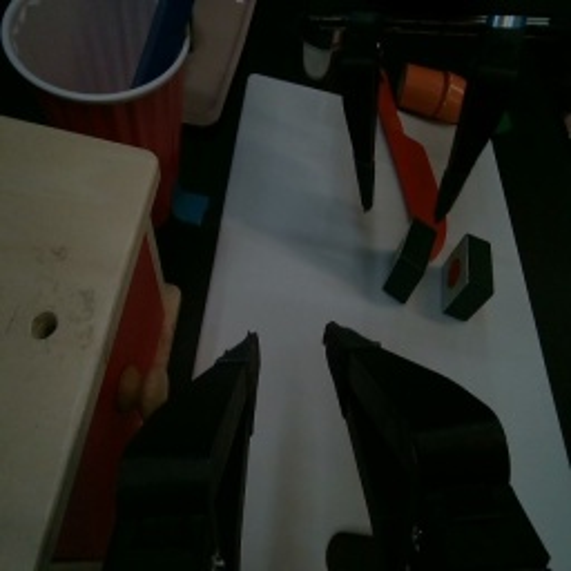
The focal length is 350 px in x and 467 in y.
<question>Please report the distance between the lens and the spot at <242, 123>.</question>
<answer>0.307 m</answer>
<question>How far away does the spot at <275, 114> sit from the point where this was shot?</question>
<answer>0.317 m</answer>
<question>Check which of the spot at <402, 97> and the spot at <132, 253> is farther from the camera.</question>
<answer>The spot at <402, 97></answer>
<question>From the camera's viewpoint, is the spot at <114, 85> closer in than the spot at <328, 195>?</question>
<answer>Yes</answer>
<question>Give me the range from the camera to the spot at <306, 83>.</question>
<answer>0.341 m</answer>
